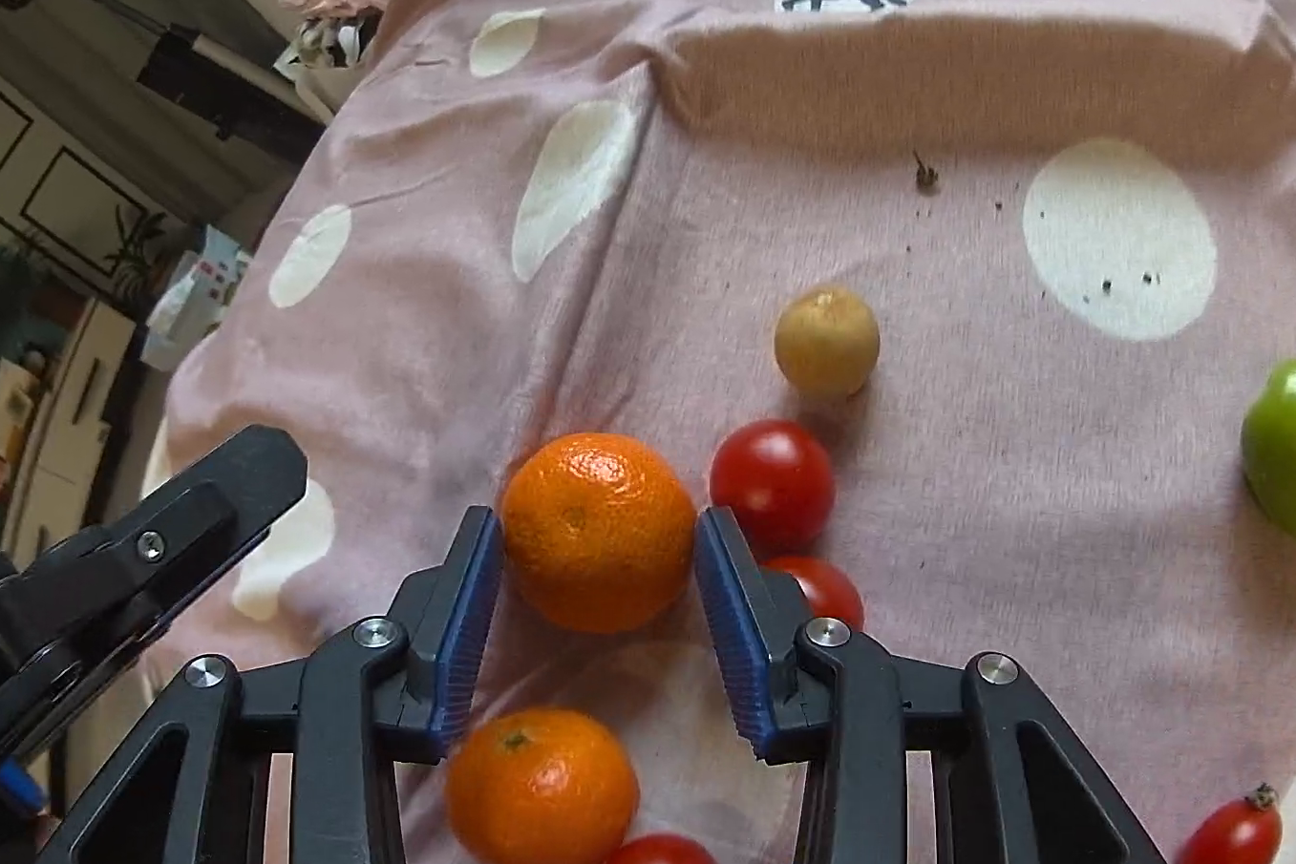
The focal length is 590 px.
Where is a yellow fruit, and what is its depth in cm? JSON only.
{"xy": [826, 342], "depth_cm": 13.0}
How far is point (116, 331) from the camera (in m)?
1.47
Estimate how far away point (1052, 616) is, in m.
0.09
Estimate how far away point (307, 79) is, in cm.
55.0
